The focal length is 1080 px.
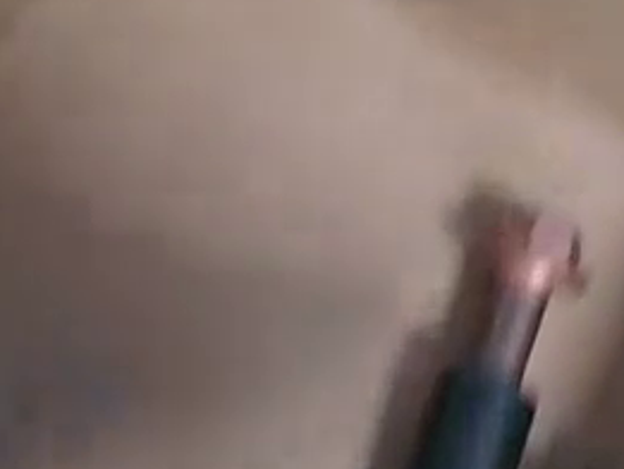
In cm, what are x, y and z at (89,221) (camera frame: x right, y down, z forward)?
(-3.8, -0.2, 19.4)

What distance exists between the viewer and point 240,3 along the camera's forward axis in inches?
8.22

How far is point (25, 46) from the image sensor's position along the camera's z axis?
0.204 m

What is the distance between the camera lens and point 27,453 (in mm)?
180

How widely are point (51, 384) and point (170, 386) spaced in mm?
19

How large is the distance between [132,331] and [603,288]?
3.33 inches

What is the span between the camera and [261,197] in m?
0.197

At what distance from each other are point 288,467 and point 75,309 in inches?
1.78

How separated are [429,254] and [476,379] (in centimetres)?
3.0

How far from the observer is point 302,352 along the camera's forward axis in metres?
0.188

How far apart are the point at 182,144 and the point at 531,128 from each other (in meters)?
0.065

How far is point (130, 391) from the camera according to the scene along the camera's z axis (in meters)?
0.184

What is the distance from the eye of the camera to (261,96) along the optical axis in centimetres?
20.3

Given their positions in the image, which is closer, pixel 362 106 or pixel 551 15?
pixel 551 15

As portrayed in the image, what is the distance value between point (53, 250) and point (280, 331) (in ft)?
0.135

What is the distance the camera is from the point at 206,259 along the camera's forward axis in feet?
0.632

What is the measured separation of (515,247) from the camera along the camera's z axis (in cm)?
18.2

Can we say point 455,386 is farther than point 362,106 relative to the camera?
No

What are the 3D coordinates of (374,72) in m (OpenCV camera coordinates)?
(0.012, -0.030, 0.206)

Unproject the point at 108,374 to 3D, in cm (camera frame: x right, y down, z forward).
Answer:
(-3.4, 2.4, 18.5)
